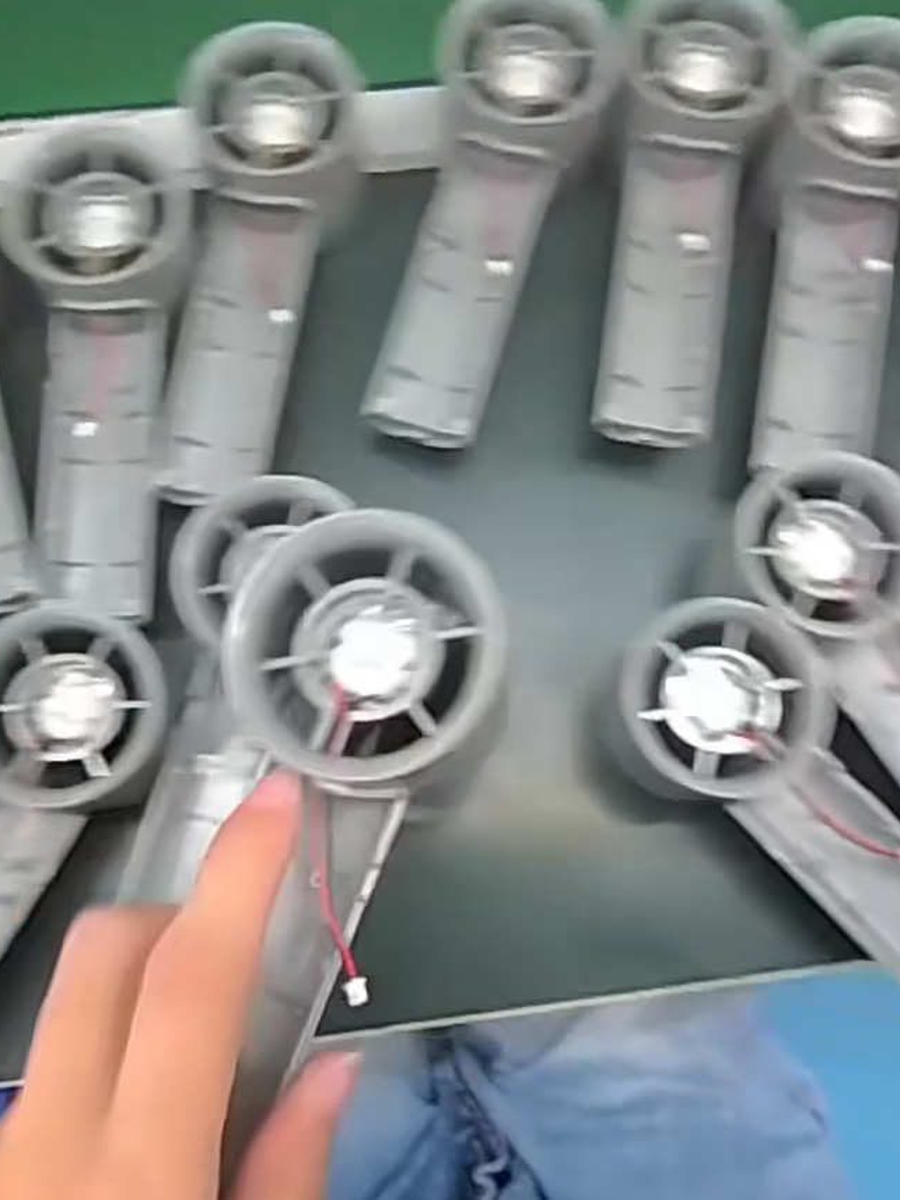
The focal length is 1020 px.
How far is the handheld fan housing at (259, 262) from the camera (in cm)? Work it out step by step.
Endpoints: (277, 21), (247, 479)
True span ≈ 15.0 cm
Span in the image = √((277 - 247)² + (479 - 21)²) = 459 px
Distance from the camera = focal length · true span / span in the image = 1020 · 15.0 / 459 = 33.3 cm
